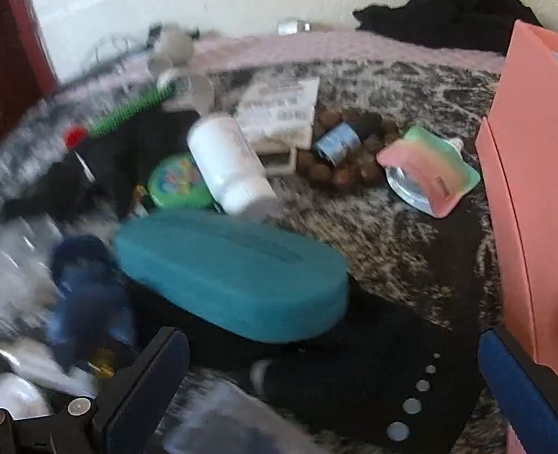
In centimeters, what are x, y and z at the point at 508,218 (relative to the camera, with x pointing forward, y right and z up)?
(18.6, 14.3, 0.6)

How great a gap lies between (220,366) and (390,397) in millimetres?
86

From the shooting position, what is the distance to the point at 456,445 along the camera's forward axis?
0.134 m

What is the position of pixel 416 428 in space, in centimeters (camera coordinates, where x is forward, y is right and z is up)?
(11.6, 5.2, -8.1)

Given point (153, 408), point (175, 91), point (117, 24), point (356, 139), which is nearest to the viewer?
point (153, 408)

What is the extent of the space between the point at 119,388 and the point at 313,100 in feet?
0.988

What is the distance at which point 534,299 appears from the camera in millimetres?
138

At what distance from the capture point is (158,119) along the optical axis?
11.80 inches

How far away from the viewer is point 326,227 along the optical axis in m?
0.235

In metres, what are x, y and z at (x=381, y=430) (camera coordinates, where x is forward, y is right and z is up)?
(0.121, 0.039, -0.083)

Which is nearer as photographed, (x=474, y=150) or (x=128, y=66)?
(x=474, y=150)

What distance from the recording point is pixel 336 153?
261 mm

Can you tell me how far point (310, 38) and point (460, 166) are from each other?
0.340 metres

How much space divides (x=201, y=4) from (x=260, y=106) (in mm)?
403

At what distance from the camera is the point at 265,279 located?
0.467 feet

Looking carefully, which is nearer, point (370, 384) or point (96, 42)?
point (370, 384)

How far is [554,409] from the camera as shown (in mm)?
54

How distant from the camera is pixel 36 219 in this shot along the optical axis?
26.7cm

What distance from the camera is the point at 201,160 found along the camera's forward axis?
9.78 inches

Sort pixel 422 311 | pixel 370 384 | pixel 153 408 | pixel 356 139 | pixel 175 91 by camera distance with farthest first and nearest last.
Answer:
pixel 175 91, pixel 356 139, pixel 422 311, pixel 370 384, pixel 153 408

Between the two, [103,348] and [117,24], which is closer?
[103,348]

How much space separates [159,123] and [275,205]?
0.146m
